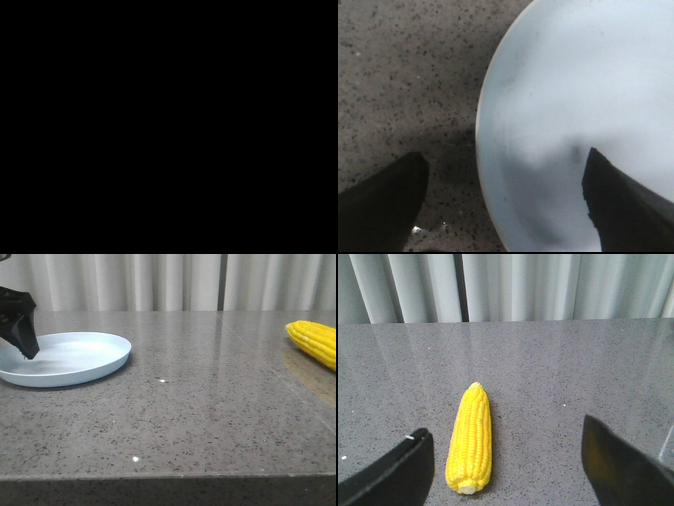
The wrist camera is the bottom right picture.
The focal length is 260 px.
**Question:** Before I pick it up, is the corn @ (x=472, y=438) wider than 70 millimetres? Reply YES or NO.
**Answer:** NO.

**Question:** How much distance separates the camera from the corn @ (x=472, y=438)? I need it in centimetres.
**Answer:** 30 centimetres, roughly.

